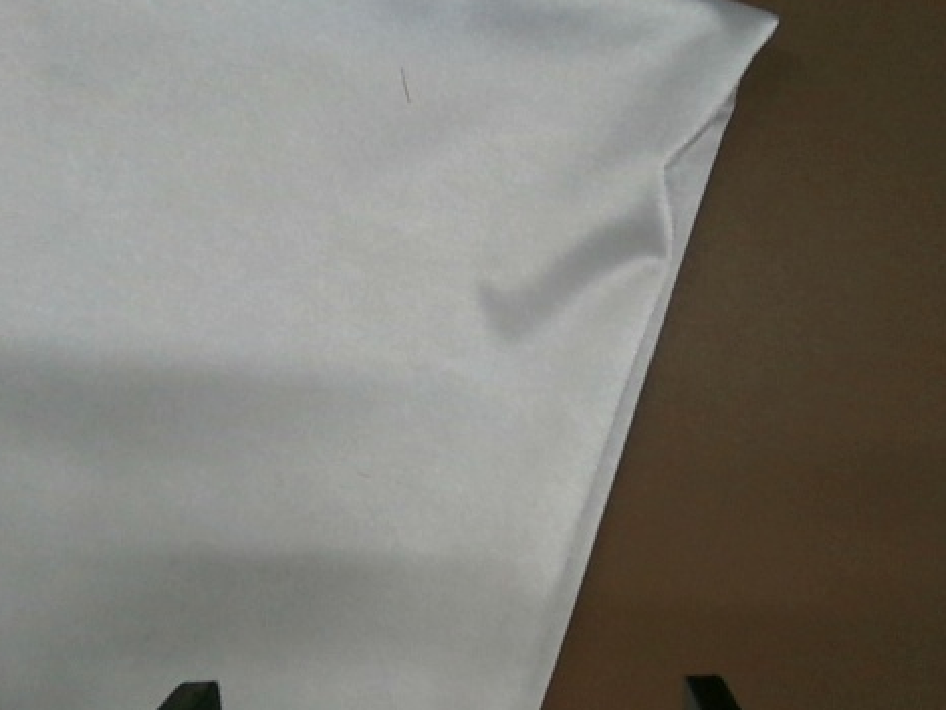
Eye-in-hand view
Operator: Is the white satin cloth seen at (263,321) on the gripper's right or left side?
Robot: left
Operator: How far is the white satin cloth seen at (263,321) beyond where the jaws currently end, along the gripper axis? Use cm.
Robot: 10.6
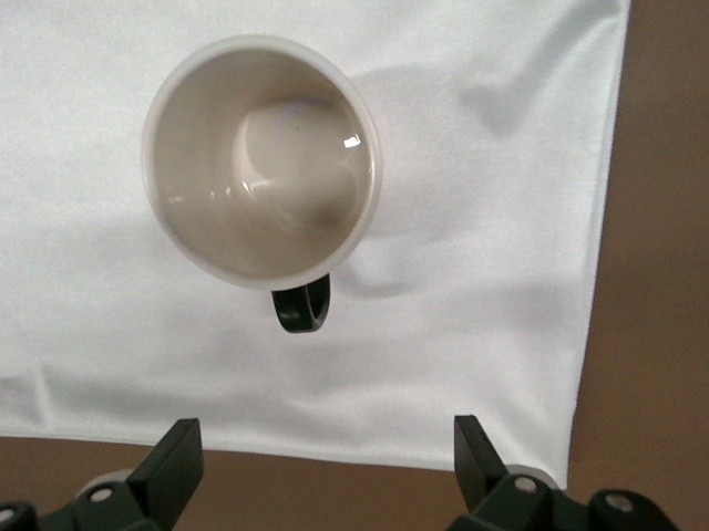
Operator: Is the mug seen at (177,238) on the gripper's right or left side?
Robot: left
Operator: How far is the mug beyond where the jaws currently end, along the gripper axis? Use cm.
Robot: 3.4
